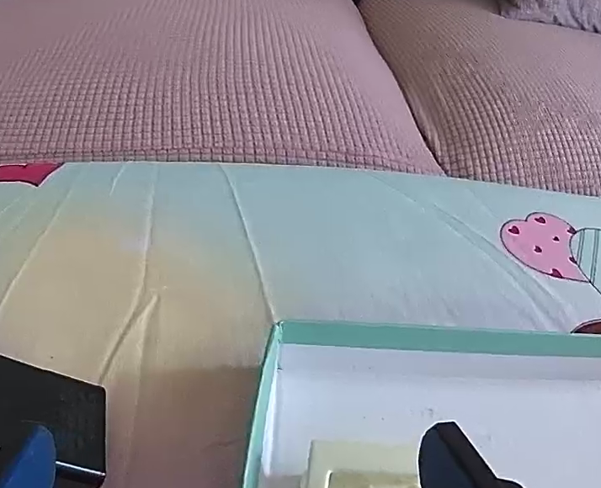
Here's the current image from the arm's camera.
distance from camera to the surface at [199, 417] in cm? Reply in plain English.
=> About 19.4 centimetres.
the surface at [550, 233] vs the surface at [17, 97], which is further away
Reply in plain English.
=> The more distant is the surface at [17, 97].
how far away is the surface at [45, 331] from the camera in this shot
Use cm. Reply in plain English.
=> The depth is 21.4 centimetres.
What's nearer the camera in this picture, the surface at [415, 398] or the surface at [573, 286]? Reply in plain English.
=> The nearer one is the surface at [415, 398].
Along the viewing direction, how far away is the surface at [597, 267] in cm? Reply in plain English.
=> Somewhere near 27.7 centimetres.
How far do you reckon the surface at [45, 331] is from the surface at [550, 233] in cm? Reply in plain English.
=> I get 29.0 centimetres.
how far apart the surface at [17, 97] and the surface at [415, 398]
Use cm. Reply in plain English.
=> Roughly 39.4 centimetres in a straight line.
